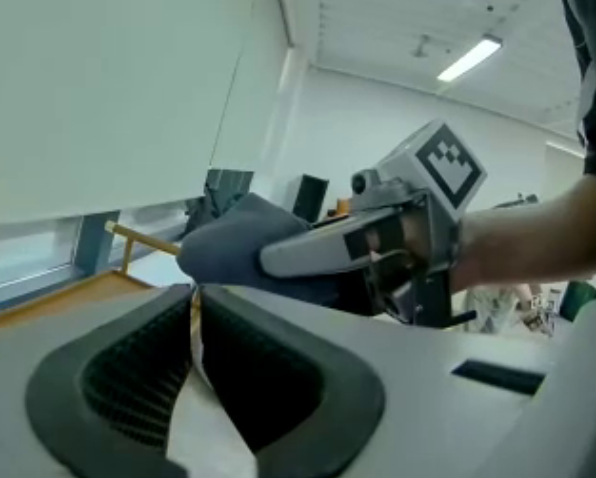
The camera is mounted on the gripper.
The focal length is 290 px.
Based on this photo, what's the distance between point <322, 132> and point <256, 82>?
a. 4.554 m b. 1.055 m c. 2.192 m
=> c.
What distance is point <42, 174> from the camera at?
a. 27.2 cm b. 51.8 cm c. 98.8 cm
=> b.
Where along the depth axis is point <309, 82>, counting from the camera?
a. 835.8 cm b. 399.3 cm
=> b.
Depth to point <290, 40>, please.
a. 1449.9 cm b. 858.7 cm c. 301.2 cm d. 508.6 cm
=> c.
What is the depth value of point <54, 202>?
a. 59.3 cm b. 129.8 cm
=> a.
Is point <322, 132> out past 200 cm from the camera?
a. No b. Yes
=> b.
